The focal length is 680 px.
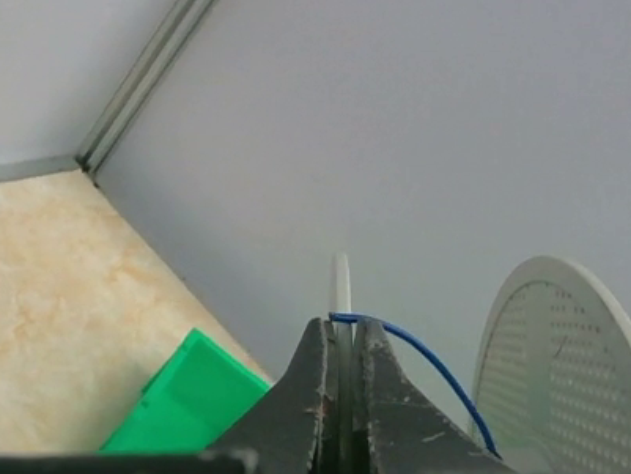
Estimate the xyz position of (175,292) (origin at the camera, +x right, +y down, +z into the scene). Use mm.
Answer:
(-170, 68, 844)

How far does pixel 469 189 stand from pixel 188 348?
0.354 metres

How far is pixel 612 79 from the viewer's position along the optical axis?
684 mm

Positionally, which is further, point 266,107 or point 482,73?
point 266,107

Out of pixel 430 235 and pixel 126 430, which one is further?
pixel 430 235

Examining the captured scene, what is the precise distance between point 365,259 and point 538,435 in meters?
0.656

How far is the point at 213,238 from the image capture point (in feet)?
2.996

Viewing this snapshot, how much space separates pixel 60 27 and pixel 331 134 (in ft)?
1.032

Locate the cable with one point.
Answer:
[439, 366]

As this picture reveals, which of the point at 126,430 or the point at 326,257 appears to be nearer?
the point at 126,430

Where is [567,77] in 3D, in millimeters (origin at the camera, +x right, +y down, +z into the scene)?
(264, -166, 701)

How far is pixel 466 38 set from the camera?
0.734m

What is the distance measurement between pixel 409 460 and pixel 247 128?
80.5 cm

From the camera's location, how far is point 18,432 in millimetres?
580

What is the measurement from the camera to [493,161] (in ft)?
2.461

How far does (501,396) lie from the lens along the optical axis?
209 mm

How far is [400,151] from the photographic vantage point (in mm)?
789

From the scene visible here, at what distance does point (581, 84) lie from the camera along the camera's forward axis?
697mm
